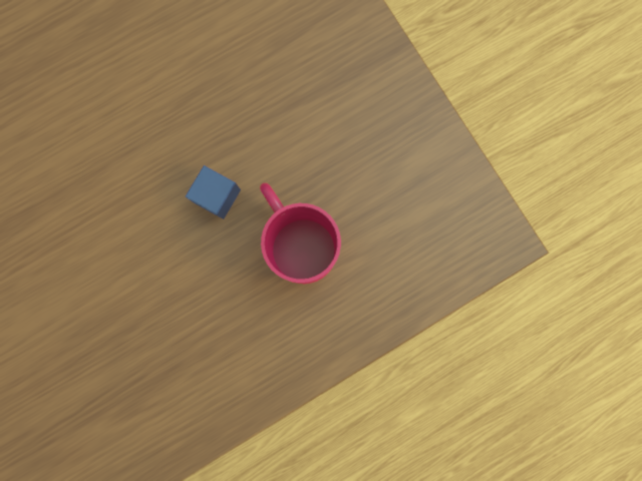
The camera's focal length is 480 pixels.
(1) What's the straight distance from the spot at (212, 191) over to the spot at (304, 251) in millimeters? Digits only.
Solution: 111
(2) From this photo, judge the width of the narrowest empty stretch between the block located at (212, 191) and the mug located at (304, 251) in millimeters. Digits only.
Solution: 28
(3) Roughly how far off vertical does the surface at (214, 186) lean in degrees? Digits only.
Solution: 90
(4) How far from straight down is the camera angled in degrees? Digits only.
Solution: 6
